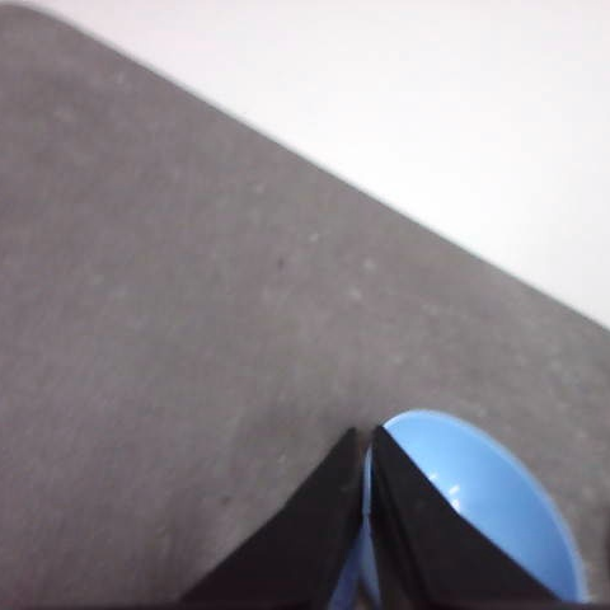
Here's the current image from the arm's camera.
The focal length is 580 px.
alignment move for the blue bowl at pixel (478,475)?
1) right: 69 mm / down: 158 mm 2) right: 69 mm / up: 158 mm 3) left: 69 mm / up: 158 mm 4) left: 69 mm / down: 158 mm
1
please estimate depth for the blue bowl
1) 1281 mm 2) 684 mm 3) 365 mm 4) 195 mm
3
